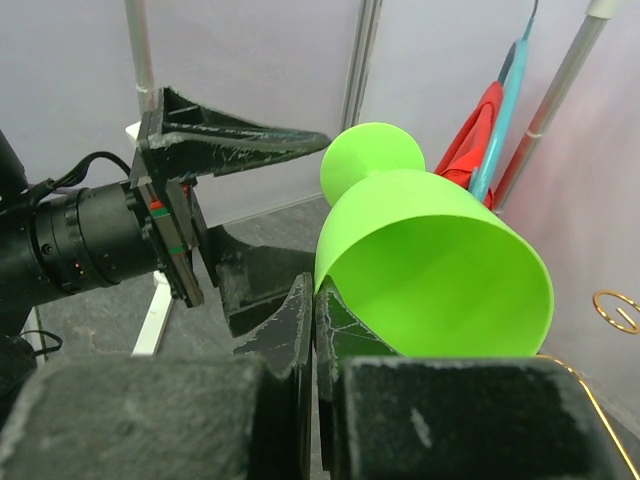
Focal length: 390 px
pixel 33,318 distance from lens - 0.619m.
distance from pixel 431,117 to pixel 366,174 - 0.558m.
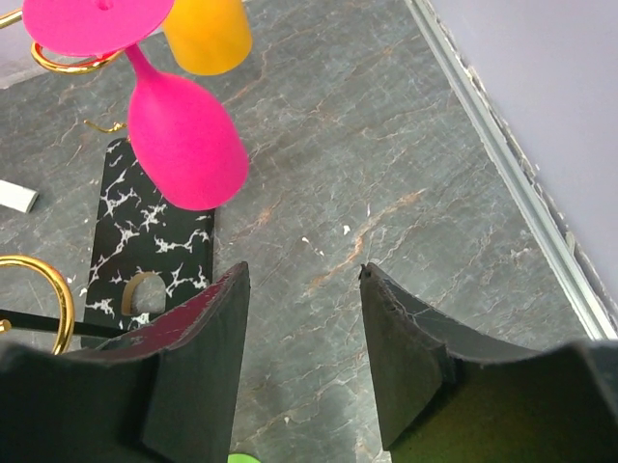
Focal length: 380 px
pixel 445,326 distance from lens - 0.086m.
distance from pixel 445,326 to pixel 246,382 - 0.341m.
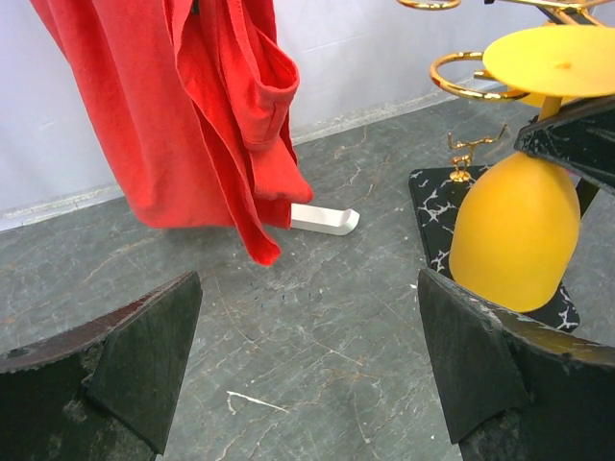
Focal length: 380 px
pixel 62,292 distance from lens - 0.490m.
distance from pixel 513,230 to pixel 62,292 - 0.530m.
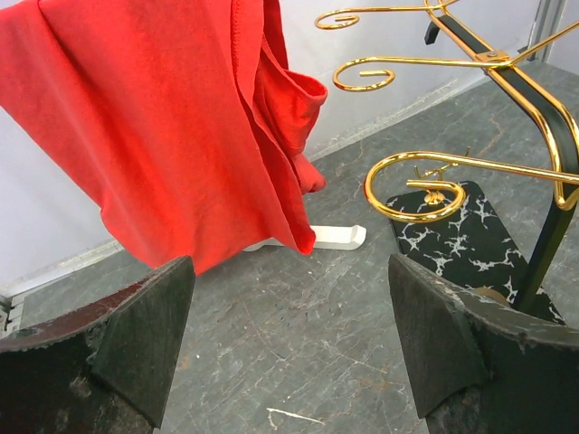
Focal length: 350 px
pixel 299,104 distance from lens - 0.307m.
distance from pixel 59,155 to pixel 299,104 - 0.271m.
